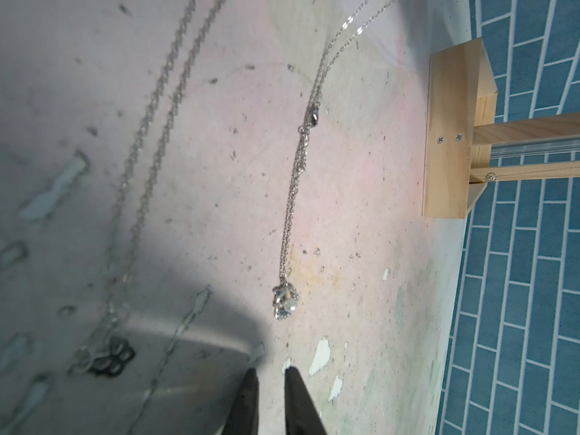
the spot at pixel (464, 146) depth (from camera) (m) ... 0.252
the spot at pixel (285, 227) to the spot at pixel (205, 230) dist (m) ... 0.038
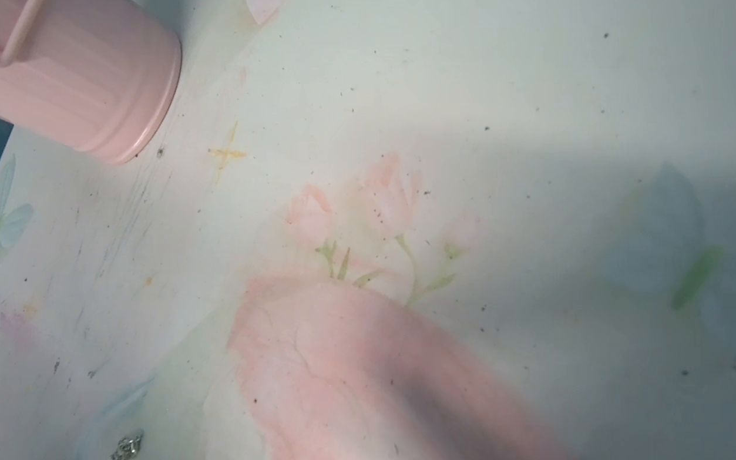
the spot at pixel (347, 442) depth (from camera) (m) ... 0.128
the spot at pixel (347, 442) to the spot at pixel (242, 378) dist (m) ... 0.056
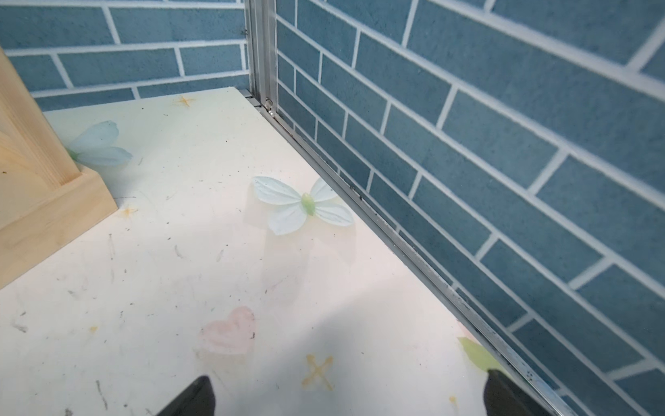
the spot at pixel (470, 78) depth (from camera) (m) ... 0.222
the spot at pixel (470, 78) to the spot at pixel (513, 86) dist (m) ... 0.035
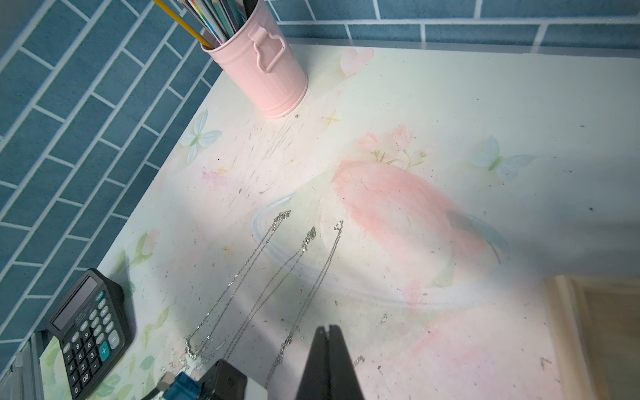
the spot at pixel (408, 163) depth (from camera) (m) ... 0.245
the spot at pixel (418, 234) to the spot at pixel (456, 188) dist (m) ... 0.055
